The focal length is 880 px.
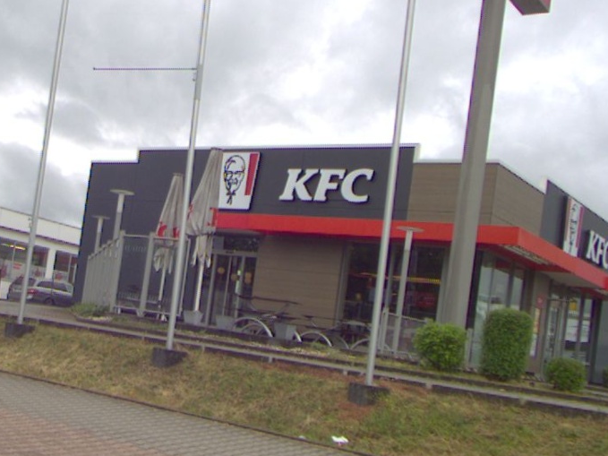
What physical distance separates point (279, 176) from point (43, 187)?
563 inches

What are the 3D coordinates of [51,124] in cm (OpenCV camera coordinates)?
(-413, -167, 1415)

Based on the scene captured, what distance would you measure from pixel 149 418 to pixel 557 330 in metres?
22.8

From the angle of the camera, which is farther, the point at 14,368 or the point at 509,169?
the point at 509,169

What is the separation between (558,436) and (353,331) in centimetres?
1696

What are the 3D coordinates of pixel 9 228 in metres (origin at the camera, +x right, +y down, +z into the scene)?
(-14.57, 0.00, 42.21)

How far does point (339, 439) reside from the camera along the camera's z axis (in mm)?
10414

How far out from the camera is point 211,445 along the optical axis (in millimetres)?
8788

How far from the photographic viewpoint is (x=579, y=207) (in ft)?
101

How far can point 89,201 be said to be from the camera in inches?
1244

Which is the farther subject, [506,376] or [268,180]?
[268,180]

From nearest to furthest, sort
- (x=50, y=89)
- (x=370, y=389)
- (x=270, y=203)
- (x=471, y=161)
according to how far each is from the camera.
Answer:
(x=370, y=389)
(x=50, y=89)
(x=471, y=161)
(x=270, y=203)

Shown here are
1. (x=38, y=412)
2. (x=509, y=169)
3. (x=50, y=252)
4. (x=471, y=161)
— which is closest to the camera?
(x=38, y=412)

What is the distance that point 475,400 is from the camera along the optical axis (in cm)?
1115

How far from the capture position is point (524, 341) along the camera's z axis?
1468cm

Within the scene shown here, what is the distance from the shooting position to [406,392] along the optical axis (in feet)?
37.4

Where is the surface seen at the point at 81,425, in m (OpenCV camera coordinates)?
(-2.23, 1.93, 8.64)

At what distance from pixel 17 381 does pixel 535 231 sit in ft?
62.8

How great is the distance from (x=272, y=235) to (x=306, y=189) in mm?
1705

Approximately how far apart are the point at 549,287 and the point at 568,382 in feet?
50.2

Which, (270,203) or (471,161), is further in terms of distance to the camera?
(270,203)

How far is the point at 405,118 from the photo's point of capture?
463 inches

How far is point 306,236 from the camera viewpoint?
2704 centimetres
